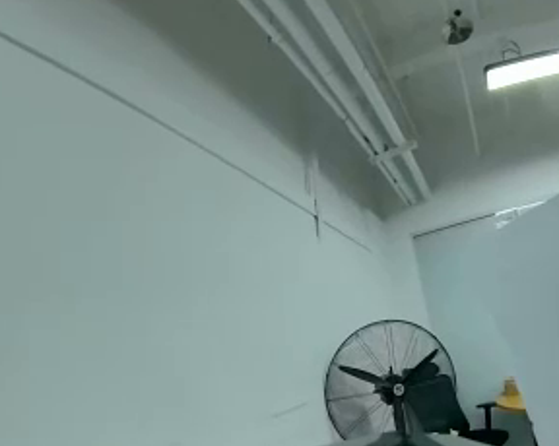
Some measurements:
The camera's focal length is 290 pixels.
Query: Depth estimate for the spot at (x=462, y=410), please. I need it in m.
Result: Around 1.87 metres
Query: Compute the norm of the vector from the spot at (x=462, y=410) to the spot at (x=476, y=435). I need it in m.
Result: Around 0.31 metres
Query: Tell me if the spot at (x=476, y=435) is farther away than the spot at (x=406, y=208). Write 1 for yes and 0 for no.
Result: 0
